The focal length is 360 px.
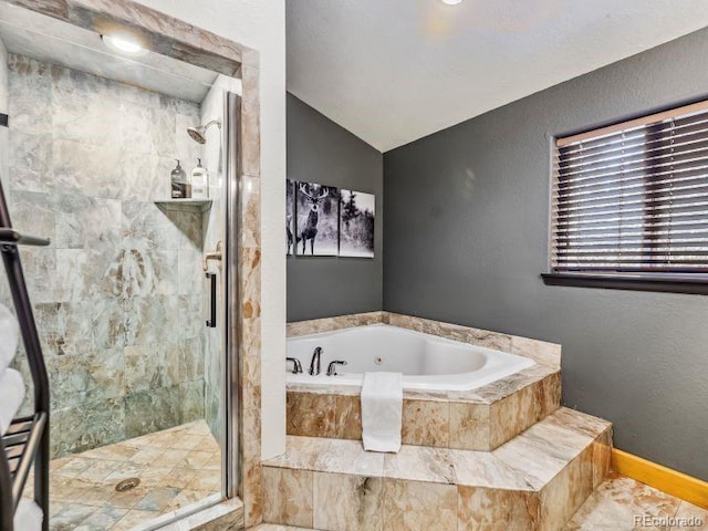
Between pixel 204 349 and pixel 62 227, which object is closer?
pixel 62 227

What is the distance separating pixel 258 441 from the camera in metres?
1.57

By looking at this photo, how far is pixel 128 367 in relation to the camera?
2318mm

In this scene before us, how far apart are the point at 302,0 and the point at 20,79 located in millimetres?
1548

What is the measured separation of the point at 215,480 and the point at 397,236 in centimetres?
228

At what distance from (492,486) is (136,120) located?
2.81 metres

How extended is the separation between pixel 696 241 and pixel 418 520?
1.81 metres

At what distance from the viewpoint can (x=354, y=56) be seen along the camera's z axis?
7.48 ft

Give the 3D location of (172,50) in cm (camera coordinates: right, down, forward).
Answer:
(-68, -81, 134)

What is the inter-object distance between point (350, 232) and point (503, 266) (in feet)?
4.23

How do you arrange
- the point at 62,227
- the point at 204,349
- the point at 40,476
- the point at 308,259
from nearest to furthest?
the point at 40,476
the point at 62,227
the point at 204,349
the point at 308,259

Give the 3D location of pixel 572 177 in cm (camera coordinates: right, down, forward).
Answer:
(134, -54, 219)

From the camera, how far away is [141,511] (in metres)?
1.60

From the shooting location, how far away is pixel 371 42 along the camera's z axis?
2.14 metres

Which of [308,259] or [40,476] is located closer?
[40,476]

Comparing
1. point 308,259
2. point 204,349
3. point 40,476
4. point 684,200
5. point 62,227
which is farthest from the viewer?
point 308,259

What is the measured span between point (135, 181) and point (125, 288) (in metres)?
0.69

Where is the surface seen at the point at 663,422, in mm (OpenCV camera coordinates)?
(1567, 793, 1812)

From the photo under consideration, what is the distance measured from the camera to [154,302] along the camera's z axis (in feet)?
7.88

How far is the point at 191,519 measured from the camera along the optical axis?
147 centimetres

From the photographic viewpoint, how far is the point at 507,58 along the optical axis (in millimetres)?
2062

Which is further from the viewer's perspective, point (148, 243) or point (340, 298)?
point (340, 298)

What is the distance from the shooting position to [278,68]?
1.56m
